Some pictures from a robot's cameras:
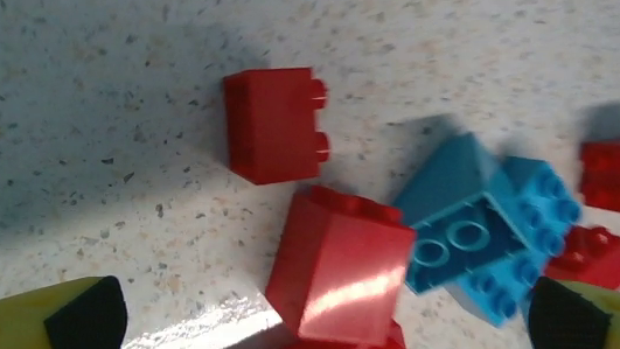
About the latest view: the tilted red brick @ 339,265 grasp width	4.3 centimetres
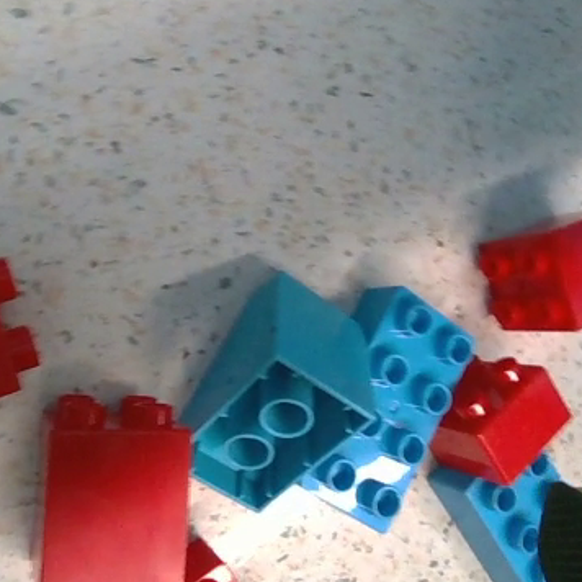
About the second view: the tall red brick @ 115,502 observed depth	13.8 centimetres
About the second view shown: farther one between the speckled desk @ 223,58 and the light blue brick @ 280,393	The speckled desk
